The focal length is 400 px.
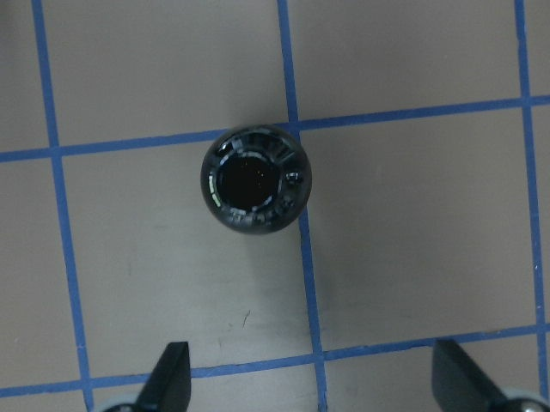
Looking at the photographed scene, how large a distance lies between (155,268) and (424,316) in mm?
286

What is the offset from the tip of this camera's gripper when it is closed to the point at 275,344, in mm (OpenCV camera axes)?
(-15, 88, 257)

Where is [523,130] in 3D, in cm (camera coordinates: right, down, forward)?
(25.5, -7.8, 41.2)

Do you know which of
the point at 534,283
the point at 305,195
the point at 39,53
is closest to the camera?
the point at 305,195

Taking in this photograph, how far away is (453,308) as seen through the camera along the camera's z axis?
421 mm

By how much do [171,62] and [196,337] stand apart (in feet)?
0.927

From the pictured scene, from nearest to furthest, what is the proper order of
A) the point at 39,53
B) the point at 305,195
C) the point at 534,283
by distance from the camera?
1. the point at 305,195
2. the point at 39,53
3. the point at 534,283

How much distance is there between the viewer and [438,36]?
40.3 centimetres

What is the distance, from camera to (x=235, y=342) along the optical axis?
41.5 centimetres

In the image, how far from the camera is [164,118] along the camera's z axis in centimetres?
39.9

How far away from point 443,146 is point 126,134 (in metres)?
0.322

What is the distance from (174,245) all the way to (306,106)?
195mm

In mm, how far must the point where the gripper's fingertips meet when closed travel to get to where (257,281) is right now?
255

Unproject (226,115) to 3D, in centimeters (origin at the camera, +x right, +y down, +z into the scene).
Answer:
(-5.3, -9.1, 40.1)

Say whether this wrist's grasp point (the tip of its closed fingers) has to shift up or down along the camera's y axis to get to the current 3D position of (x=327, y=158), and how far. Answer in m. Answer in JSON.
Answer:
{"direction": "up", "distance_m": 0.107}

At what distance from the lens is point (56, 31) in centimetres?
39.1

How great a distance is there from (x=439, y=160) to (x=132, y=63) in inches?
12.82

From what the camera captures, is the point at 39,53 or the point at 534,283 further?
the point at 534,283

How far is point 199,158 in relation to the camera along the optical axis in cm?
40.3

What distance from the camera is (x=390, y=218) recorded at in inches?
16.26

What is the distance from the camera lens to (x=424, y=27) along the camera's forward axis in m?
0.402

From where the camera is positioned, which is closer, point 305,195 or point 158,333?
point 305,195

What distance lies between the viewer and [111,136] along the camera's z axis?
39.9 centimetres

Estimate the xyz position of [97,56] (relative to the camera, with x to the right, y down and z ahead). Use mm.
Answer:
(-180, -148, 394)

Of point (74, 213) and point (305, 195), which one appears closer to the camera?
point (305, 195)

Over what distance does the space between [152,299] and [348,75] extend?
0.304 metres

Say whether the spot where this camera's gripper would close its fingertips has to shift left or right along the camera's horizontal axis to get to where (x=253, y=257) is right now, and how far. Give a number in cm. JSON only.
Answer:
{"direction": "left", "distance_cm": 3.8}
